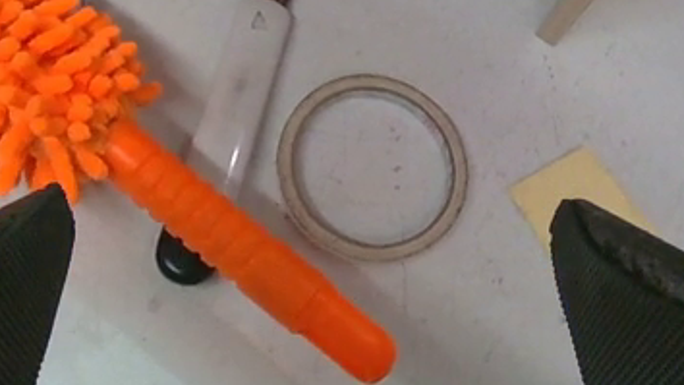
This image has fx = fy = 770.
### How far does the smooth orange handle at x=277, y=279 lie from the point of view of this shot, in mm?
Approximately 279 mm.

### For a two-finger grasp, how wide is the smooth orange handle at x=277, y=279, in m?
Approximately 0.021 m.

